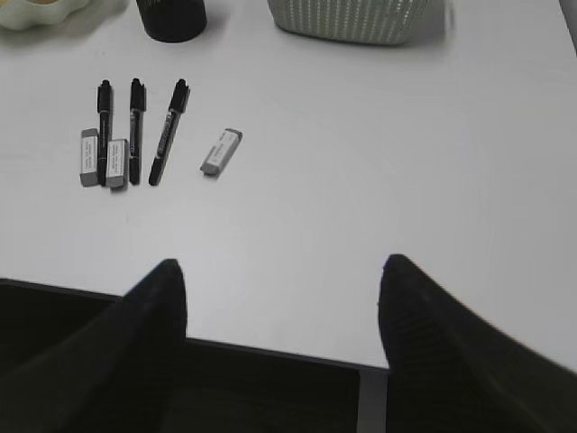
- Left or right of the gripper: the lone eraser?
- Left
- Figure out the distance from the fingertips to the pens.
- 368 mm
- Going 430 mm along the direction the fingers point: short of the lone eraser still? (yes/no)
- No
